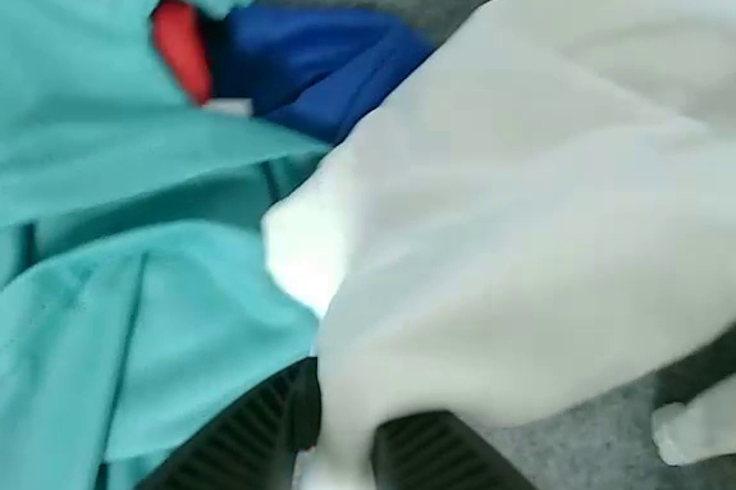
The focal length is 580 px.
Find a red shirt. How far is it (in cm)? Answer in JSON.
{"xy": [184, 45], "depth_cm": 17.2}
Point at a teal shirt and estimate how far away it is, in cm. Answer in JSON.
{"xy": [87, 287], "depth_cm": 16.9}
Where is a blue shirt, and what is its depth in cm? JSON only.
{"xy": [318, 63], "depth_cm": 20.3}
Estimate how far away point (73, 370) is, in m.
0.170
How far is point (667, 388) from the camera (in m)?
0.228
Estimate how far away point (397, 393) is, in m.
0.113
